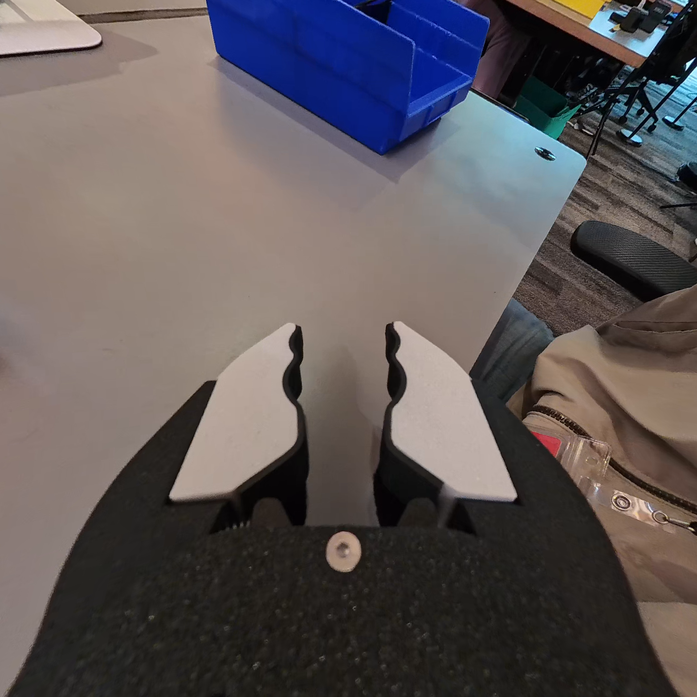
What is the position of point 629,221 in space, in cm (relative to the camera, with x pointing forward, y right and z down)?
(192.5, 184.8, -83.7)

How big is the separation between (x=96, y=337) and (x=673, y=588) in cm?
35.0

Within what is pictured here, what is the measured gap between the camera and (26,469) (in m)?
0.141

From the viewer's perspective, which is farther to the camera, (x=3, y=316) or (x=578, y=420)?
(x=578, y=420)

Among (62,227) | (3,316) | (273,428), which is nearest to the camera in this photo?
(273,428)

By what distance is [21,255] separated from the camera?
19.2 cm

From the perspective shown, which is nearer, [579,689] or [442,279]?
[579,689]

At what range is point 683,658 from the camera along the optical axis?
12.8cm

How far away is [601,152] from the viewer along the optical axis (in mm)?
2415

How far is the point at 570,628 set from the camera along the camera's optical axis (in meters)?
0.041

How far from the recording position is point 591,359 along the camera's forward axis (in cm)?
26.7

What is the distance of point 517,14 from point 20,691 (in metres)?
2.031

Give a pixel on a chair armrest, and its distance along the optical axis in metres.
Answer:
(633, 256), 0.326 metres

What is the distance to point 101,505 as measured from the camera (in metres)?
0.059

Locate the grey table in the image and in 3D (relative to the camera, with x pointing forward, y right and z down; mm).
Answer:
[151,226], at (227, -153, -95)

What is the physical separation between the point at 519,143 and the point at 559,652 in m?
0.602

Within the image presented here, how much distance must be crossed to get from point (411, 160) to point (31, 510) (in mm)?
441

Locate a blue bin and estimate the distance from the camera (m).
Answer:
[339, 64], 0.303 m

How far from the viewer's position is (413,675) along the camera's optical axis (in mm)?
37

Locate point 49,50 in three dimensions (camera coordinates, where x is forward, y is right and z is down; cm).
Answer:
(30.5, -31.2, -31.1)
